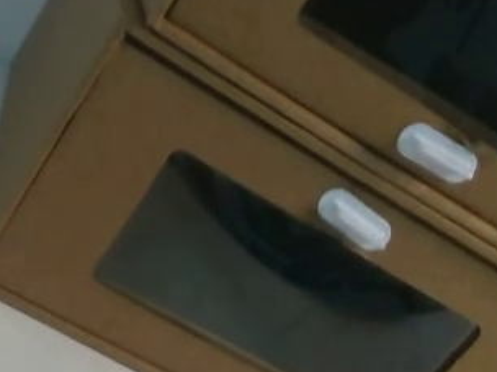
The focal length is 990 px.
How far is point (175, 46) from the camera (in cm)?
37.8
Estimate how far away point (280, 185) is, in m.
0.41
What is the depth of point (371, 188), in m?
0.41
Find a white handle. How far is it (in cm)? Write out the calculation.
Pixel: (342, 209)
Endpoints: (322, 195), (386, 244)
Size in pixels = √((386 − 322)² + (244 − 195)²) = 81 px
Physical size ≈ 3.5 cm
Distance from the camera = focal length × physical size / size in pixels = 990 × 3.5 / 81 = 42.8 cm
